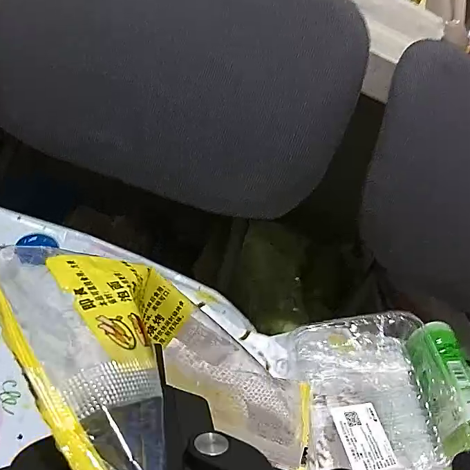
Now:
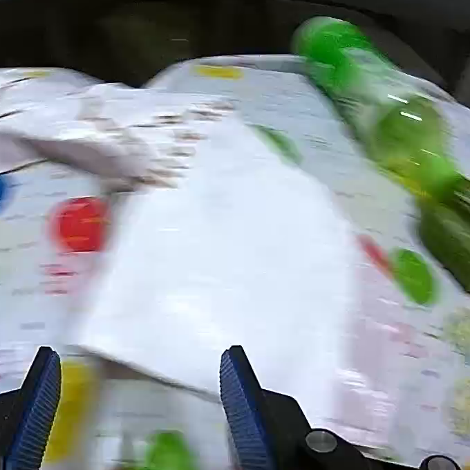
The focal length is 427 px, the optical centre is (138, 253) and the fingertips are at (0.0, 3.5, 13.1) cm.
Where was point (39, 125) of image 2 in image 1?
[218, 362]
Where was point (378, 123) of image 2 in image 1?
[451, 429]
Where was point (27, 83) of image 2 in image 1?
[206, 311]
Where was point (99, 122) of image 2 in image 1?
[268, 383]
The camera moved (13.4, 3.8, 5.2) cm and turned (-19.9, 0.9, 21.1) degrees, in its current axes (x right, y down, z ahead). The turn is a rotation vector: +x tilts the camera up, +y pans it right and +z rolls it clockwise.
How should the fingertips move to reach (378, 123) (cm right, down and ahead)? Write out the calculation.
In image 1: (451, 429)
Lens distortion: too large to triangulate
Estimated depth ≈ 25.6 cm
Right of the camera ≈ 16.9 cm
Down from the camera ≈ -9.1 cm
Offset = (right, down, depth) − fingertips = (16.9, -9.1, 25.6) − (0.0, 3.5, 13.1) = (16.9, -12.6, 12.5) cm
Between the fingers? no
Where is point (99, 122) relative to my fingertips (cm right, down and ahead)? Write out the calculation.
In image 1: (268, 383)
Lens distortion: too large to triangulate
Estimated depth ≈ 26.9 cm
Right of the camera ≈ -2.6 cm
Down from the camera ≈ -8.5 cm
Offset = (right, down, depth) − fingertips = (-2.6, -8.5, 26.9) − (0.0, 3.5, 13.1) = (-2.6, -12.0, 13.8) cm
Between the fingers? no
